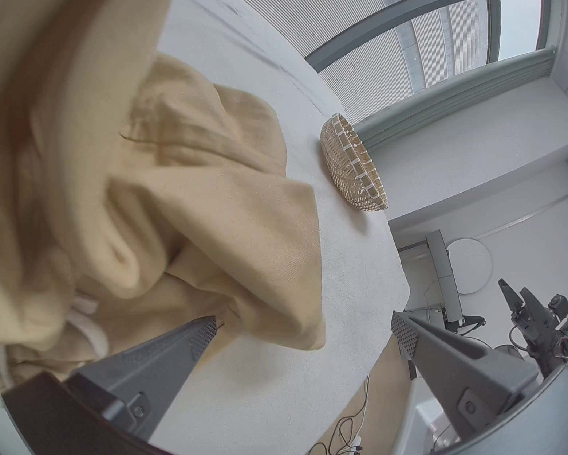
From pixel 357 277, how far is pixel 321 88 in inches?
37.13

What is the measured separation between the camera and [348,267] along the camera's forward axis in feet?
1.068

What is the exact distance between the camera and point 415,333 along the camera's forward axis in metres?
0.065

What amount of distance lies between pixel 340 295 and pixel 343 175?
9.17 inches

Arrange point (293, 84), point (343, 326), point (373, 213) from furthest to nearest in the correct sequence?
point (373, 213), point (293, 84), point (343, 326)

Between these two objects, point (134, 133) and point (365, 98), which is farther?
point (365, 98)

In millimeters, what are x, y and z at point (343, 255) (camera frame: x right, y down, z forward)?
(105, 51, 325)

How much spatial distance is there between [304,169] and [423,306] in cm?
248.6

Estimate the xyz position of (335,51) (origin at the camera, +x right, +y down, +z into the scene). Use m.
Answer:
(0.307, -1.117, 0.888)

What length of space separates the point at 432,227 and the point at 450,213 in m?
0.294

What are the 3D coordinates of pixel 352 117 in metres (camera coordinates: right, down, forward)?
(0.589, -0.966, 1.441)

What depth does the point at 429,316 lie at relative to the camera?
1633 millimetres

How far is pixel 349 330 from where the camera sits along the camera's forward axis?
26.7 cm

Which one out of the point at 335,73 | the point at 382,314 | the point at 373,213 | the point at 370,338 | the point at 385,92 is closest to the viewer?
the point at 370,338

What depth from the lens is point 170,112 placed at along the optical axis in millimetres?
98

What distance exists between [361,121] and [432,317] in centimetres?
218.5

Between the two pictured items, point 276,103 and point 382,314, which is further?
point 382,314

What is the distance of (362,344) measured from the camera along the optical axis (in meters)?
0.285

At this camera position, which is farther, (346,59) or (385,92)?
(385,92)

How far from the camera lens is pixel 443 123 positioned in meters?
1.289

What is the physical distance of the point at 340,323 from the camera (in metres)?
0.255

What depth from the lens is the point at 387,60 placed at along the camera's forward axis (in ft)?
3.025

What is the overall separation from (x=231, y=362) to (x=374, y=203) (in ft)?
1.302
